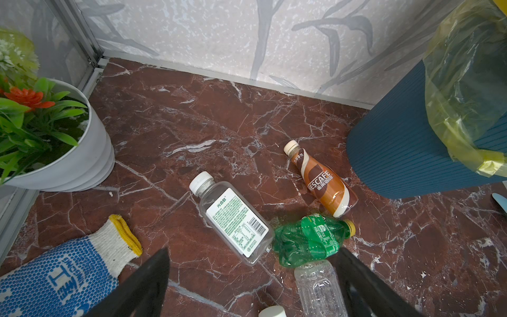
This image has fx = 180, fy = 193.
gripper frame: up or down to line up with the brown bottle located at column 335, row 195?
down
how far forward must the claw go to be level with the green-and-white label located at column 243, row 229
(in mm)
144mm
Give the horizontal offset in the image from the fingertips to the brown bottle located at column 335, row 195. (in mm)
154mm right
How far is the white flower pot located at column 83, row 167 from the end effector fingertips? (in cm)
26.3cm
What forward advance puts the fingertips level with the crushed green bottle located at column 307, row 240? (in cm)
14.3cm
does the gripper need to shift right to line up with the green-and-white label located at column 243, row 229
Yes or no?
no
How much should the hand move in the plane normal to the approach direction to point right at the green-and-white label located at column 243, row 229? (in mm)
11mm left, then 134mm down
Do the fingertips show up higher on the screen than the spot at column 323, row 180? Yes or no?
no
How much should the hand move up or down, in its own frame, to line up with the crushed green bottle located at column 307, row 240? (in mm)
159mm down
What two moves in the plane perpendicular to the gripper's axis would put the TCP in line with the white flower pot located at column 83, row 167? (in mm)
219mm left, then 28mm down
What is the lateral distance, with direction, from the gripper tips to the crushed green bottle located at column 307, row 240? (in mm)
93mm right
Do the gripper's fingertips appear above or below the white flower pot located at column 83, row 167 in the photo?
below
